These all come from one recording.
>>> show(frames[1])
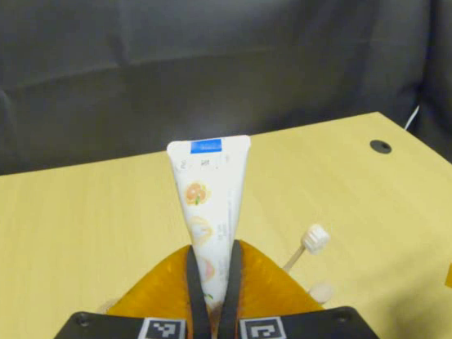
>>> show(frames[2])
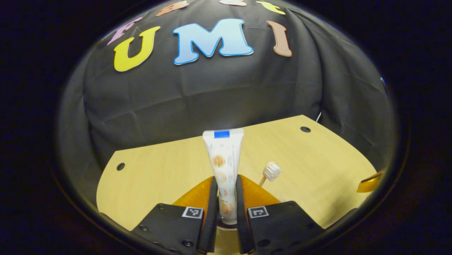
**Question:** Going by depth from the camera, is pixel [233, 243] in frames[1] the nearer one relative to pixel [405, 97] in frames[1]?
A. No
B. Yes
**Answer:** B

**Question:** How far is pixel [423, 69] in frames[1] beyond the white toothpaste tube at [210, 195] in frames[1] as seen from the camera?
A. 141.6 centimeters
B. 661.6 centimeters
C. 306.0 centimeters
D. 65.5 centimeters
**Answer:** D

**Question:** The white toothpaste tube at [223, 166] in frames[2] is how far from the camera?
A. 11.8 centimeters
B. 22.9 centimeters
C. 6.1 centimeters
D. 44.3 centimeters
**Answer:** A

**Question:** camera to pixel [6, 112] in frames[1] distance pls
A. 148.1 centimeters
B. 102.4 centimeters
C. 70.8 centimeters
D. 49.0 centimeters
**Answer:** D

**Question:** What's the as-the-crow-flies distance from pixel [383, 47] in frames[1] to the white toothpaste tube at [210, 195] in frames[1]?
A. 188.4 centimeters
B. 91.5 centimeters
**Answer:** B

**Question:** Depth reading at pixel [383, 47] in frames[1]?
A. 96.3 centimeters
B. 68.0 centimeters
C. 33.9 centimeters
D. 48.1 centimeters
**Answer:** B

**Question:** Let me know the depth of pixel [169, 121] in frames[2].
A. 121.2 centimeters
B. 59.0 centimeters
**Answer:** B

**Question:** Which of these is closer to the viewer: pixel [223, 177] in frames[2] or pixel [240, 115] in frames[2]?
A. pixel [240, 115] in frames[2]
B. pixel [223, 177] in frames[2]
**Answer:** B

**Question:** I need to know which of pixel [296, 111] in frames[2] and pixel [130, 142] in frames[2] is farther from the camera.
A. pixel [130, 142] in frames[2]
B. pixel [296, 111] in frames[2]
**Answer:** B

